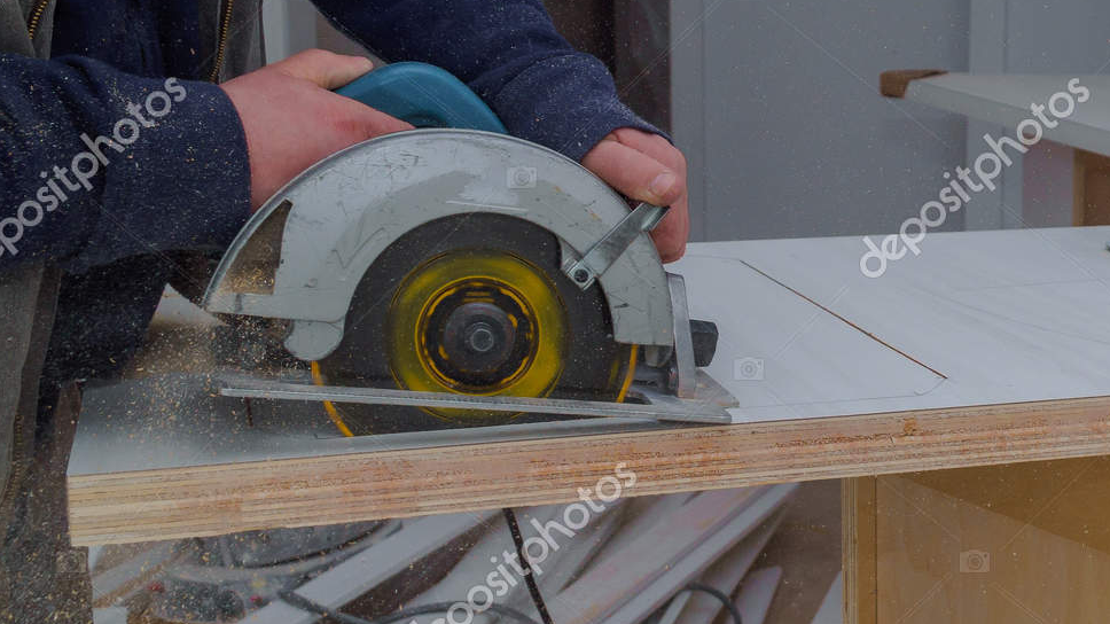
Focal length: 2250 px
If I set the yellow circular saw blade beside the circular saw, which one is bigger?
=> The circular saw.
